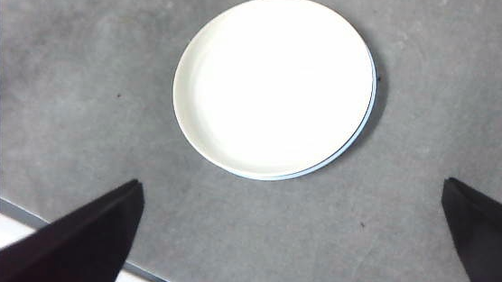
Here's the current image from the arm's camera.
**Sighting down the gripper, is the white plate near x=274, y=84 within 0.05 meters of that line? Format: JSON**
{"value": false}

